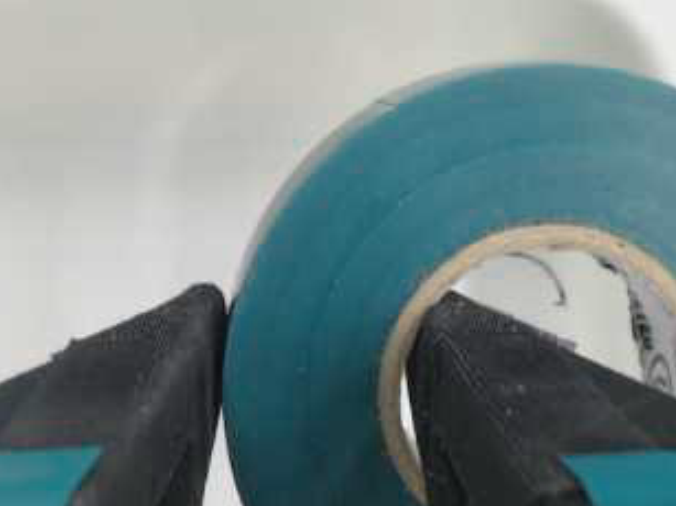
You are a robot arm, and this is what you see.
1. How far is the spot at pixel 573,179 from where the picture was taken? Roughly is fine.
Around 13 cm.
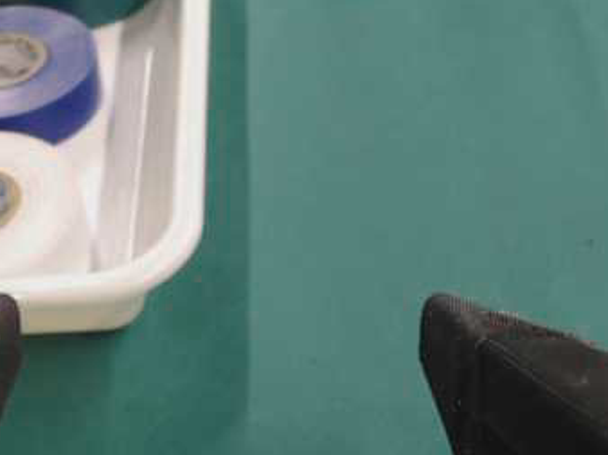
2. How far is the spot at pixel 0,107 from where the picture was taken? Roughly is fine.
Around 41 cm.
